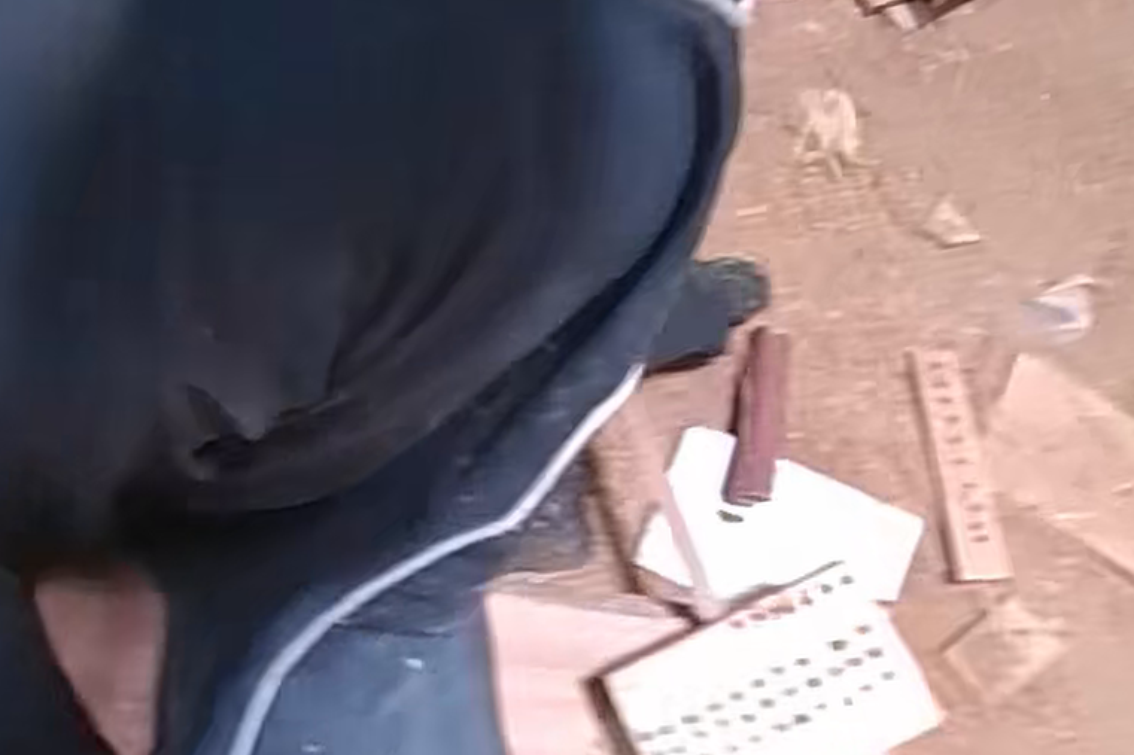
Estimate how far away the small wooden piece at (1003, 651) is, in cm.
59.1
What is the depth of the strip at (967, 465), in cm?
61.4
